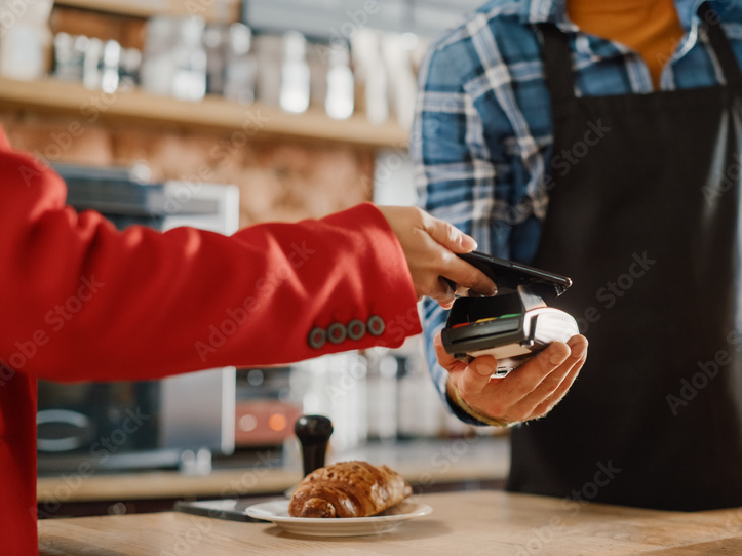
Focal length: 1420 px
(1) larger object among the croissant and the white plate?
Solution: The white plate.
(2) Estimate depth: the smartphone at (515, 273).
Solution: Approximately 1.33 m.
